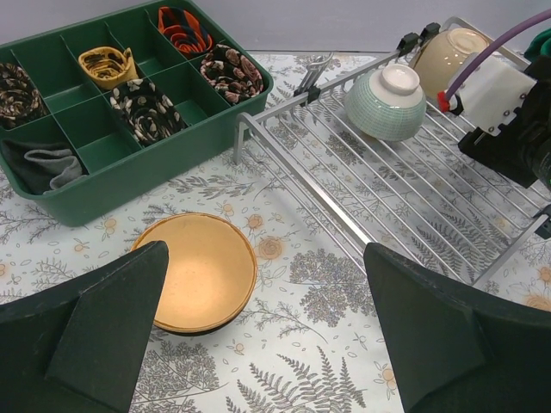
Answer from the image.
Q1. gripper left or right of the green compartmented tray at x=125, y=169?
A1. Right

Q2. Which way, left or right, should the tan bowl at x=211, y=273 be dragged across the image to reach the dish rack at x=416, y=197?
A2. Right

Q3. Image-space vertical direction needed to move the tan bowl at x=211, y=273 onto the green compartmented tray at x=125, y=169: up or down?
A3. Up

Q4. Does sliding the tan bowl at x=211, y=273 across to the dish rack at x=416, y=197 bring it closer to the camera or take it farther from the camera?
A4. Farther

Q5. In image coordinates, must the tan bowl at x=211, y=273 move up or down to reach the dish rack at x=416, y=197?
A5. Up

